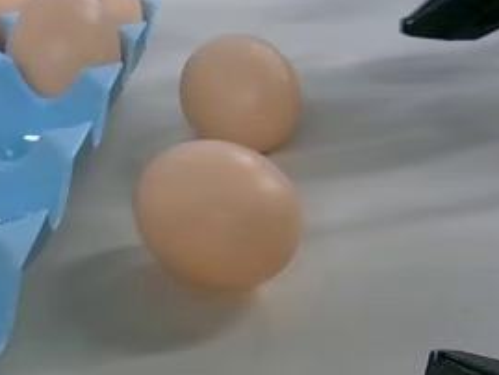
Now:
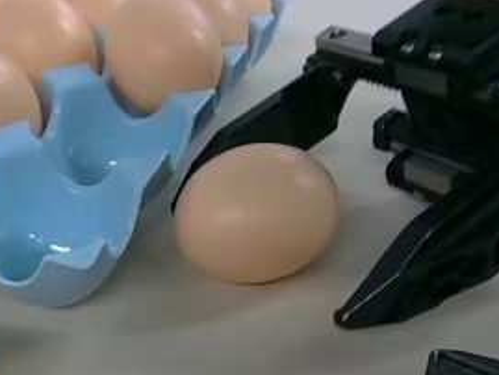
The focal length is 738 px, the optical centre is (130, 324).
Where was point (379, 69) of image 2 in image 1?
moved
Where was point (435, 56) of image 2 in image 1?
moved
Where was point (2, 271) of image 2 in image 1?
out of view
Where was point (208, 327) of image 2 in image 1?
out of view
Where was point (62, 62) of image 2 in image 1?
out of view
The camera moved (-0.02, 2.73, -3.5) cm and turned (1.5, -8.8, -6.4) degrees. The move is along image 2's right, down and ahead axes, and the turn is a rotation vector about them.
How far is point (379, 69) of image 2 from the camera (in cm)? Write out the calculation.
Match in image 1: it moved, so can't triangulate
Estimated depth ≈ 23.2 cm
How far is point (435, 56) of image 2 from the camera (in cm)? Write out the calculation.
Match in image 1: it moved, so can't triangulate
Estimated depth ≈ 20.9 cm
